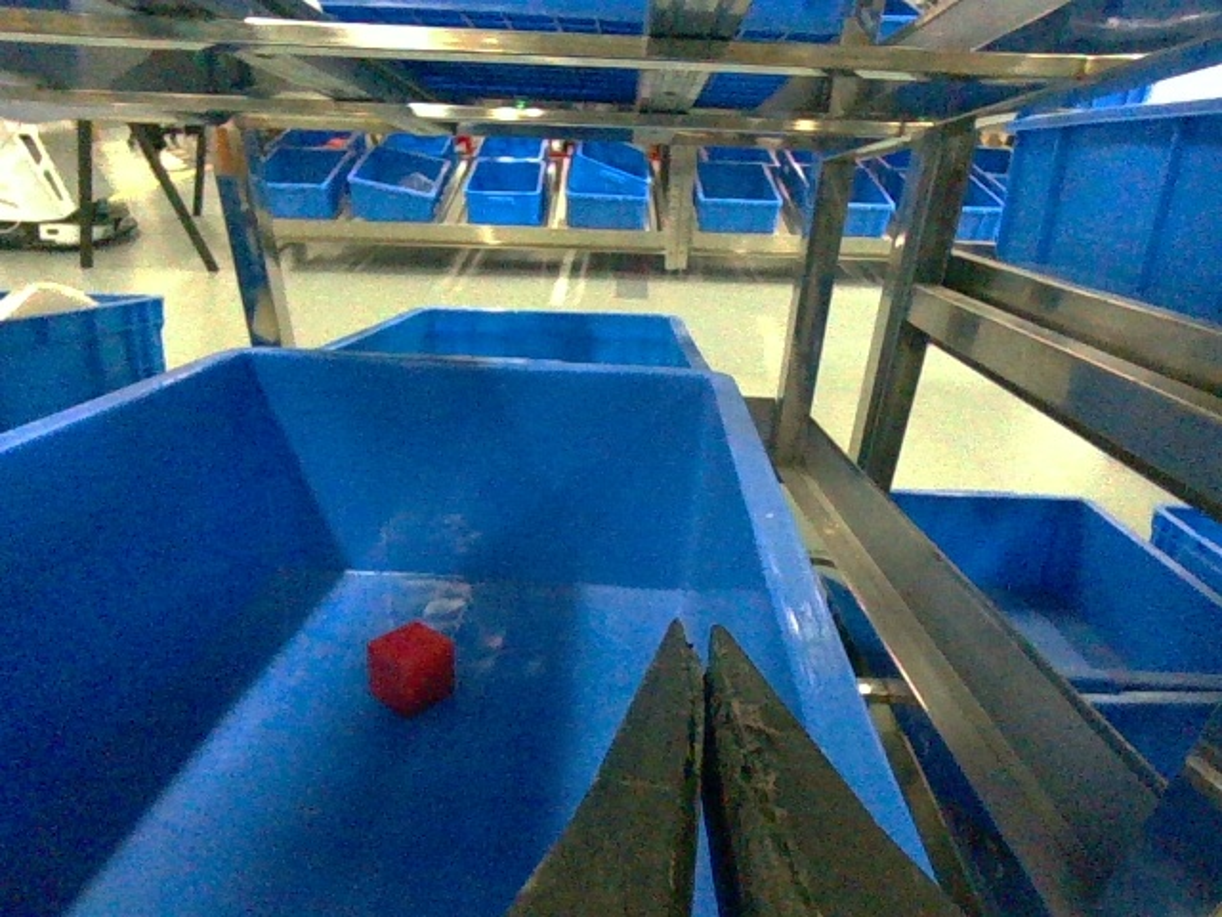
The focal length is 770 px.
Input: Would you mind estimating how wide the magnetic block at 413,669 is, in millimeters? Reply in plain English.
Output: Side to side, the width of the magnetic block at 413,669 is about 47 millimeters.
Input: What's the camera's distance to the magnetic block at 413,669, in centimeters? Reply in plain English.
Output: Measured from the camera, the magnetic block at 413,669 is 42.1 centimeters away.
